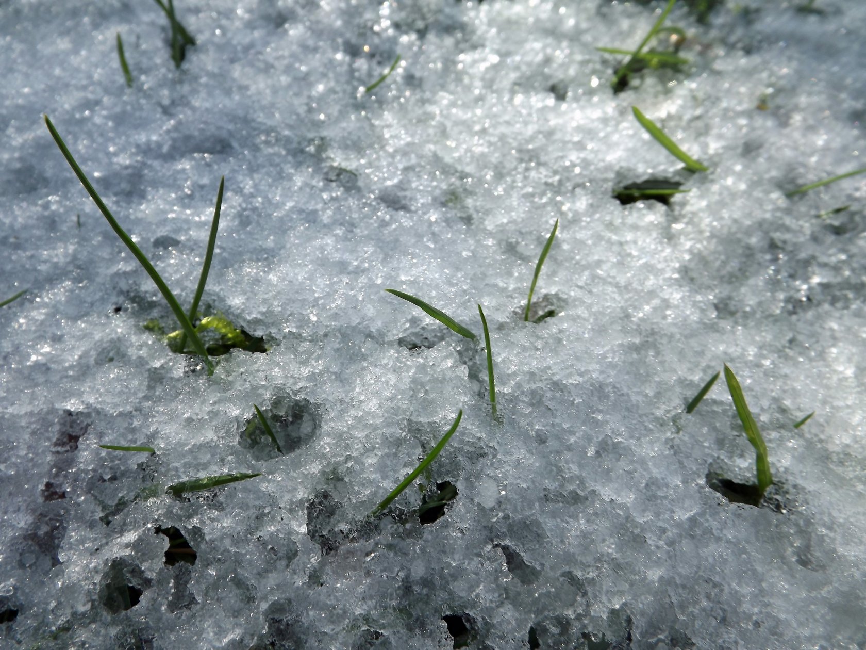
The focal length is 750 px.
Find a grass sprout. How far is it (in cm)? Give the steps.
Pixel: (132, 250)
Opposite edges: (47, 115), (213, 370)
Size in the image = sqrt((213 - 47)^2 + (370 - 115)^2) = 304 px
True size: about 6.5 cm
Distance = focal length * true size / size in the image = 750 * 6.5 / 304 = 16.0 cm
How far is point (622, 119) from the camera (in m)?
0.221
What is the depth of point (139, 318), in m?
0.178
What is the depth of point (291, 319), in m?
0.176
